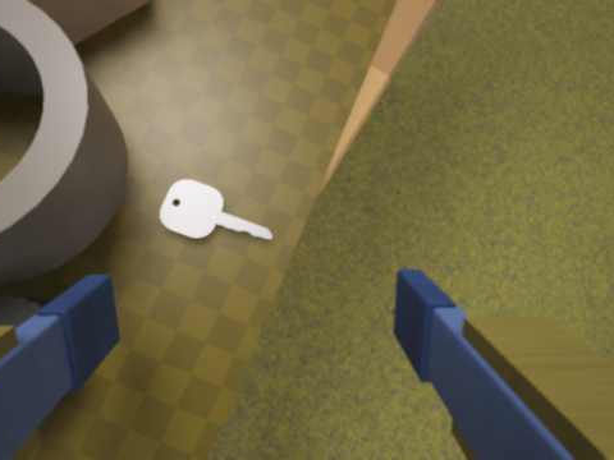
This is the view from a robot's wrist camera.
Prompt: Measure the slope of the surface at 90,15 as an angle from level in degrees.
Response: 90 degrees.

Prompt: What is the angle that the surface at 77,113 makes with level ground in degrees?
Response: 0 degrees.

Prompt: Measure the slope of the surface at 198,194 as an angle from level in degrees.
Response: 0 degrees.

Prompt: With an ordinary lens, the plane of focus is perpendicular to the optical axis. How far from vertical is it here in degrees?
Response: 72 degrees.

